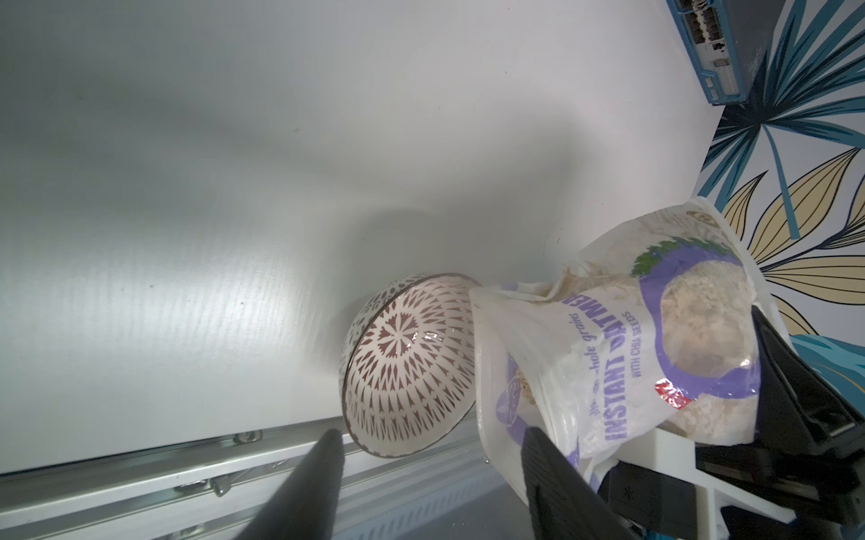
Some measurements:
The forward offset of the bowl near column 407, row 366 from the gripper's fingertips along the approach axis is 110 mm.
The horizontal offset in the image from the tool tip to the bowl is 18 mm left.
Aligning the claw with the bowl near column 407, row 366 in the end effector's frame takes 18 mm left and 76 mm down.
